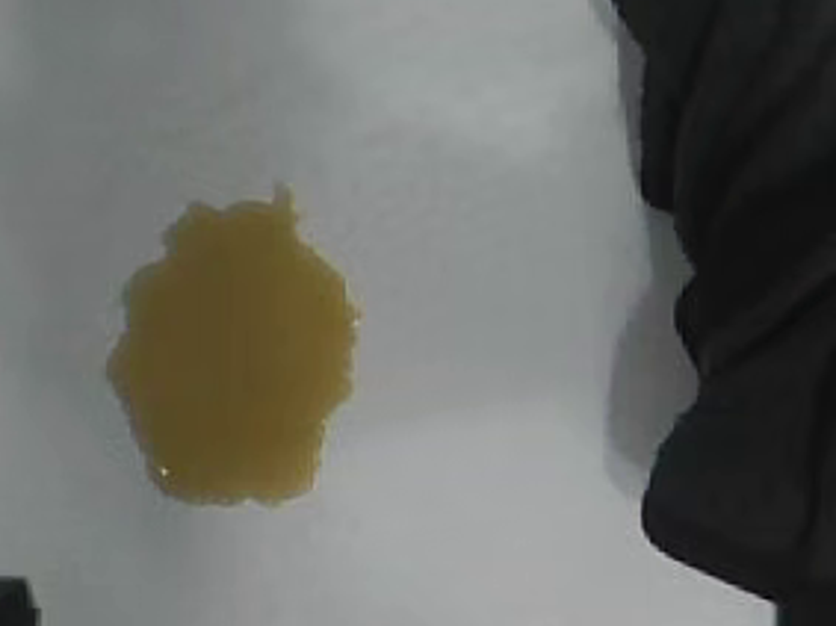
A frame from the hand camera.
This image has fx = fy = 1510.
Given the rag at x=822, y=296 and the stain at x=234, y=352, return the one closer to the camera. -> rag
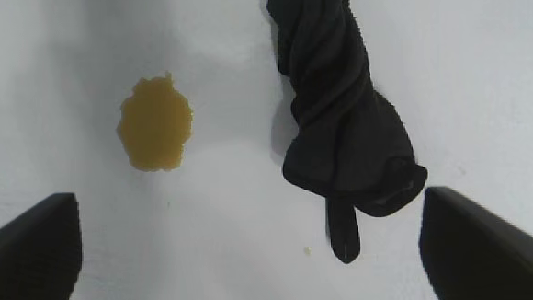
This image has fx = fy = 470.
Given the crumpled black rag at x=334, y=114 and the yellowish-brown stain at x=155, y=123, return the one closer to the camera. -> crumpled black rag
